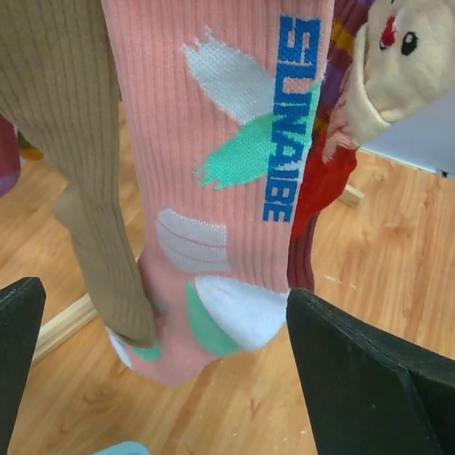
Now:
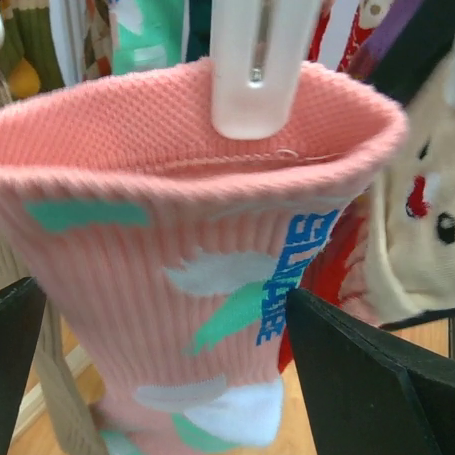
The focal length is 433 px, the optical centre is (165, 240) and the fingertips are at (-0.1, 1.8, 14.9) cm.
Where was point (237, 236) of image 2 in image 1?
[237, 24]
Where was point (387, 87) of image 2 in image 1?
out of view
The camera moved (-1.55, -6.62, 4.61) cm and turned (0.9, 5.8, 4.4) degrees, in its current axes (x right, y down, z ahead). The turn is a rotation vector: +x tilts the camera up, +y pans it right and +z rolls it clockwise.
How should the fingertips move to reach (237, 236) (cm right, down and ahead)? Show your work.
Same point in image 1: (237, 24)
Lens distortion: small
Without the rotation = (237, 24) rotated by (-0.9, -5.8, -4.4) degrees = (176, 31)
Shift in y = 31 - 236 = -205 px
Pixels from centre = 31 - 240 = -209 px
Depth = (focal length * move down - pixels from centre * move ahead) / shift = (433 * (-6.62) - (-209) * 4.61) / (-205) = (-2866.46 - (-963.49)) / (-205) = -1902.97 / (-205) = 9.3 cm
Right of the camera = (x - centre x) * depth / focal length = (237 - 165) * 9.3 / 433 = 1.5 cm
Down from the camera = (y - centre y) * depth / focal length = (236 - 240) * 9.3 / 433 = -0.1 cm
Offset = (right, down, depth) - fingertips = (1.5, -0.1, 9.3) - (-0.1, 1.8, 14.9) = (1.6, -1.9, -5.6) cm
Is that point where the fingertips would close? no
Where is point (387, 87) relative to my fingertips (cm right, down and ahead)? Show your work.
Same point in image 1: out of view, so can't triangulate
Depth ~ 15.3 cm
Right of the camera = (x - centre x) * depth / focal length = (387 - 165) * 15.3 / 433 = 7.8 cm
Down from the camera = (y - centre y) * depth / focal length = (87 - 240) * 15.3 / 433 = -5.4 cm
Offset = (right, down, depth) - fingertips = (7.8, -5.4, 15.3) - (-0.1, 1.8, 14.9) = (7.9, -7.2, 0.4) cm
Is that point where the fingertips would close? no
